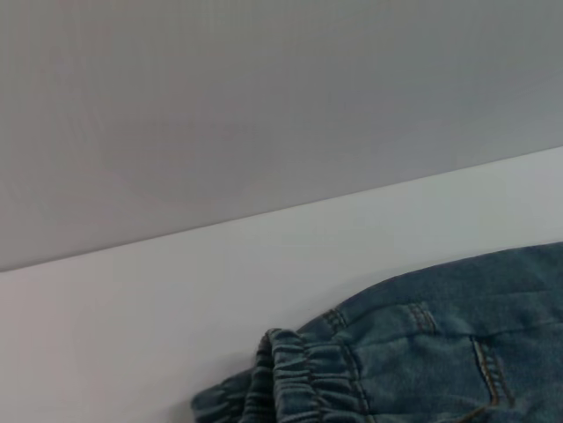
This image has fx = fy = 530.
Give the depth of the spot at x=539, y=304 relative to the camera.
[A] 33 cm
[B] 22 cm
[A] 33 cm
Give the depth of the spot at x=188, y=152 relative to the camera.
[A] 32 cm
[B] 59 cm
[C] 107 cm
[A] 32 cm
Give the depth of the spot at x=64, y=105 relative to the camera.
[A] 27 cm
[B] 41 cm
[A] 27 cm
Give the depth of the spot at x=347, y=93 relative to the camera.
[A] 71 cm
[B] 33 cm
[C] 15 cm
[B] 33 cm
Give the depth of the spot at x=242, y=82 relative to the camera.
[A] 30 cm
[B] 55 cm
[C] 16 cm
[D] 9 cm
[A] 30 cm
